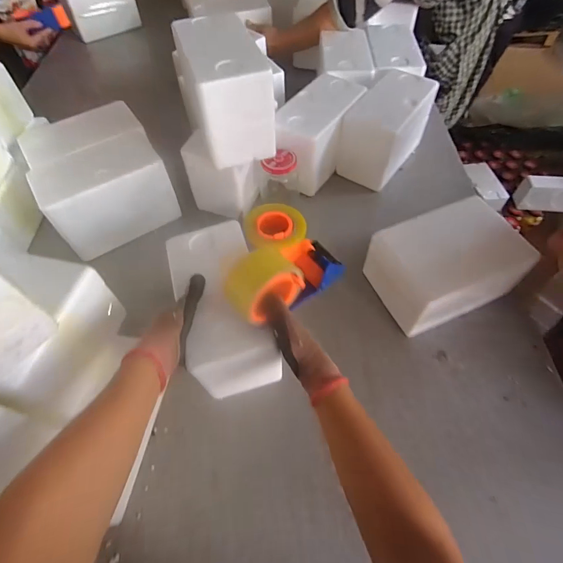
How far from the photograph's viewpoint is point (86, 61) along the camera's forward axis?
126.5 cm

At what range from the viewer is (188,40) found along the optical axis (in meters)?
0.573

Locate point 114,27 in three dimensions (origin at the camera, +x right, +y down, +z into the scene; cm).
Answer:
(-60.1, -91.3, 125.3)

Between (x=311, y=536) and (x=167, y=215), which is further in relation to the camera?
(x=167, y=215)

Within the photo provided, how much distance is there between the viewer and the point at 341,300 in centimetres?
62.6

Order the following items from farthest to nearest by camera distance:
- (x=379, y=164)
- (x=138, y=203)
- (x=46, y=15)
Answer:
1. (x=46, y=15)
2. (x=379, y=164)
3. (x=138, y=203)

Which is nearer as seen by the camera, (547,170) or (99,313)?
(99,313)

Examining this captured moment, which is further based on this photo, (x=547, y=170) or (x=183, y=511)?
(x=547, y=170)

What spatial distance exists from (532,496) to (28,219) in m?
1.003

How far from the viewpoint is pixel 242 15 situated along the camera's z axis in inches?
38.93

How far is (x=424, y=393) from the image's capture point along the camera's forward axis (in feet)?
1.851

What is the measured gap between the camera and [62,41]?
3.976ft

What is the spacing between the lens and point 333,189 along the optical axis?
80.3cm

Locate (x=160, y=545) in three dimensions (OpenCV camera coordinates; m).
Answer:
(-0.160, 0.348, 0.460)

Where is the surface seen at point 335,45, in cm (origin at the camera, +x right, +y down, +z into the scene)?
(13.5, -58.7, 86.6)

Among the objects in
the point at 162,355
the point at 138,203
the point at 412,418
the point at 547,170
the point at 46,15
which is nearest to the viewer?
the point at 162,355

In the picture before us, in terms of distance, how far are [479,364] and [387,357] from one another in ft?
0.498

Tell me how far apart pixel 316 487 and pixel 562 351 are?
64.9 cm

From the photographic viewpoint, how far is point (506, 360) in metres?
0.579

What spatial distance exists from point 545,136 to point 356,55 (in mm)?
1383

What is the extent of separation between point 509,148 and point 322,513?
74.58 inches

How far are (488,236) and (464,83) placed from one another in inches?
33.71

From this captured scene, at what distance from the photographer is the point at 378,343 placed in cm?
60.1
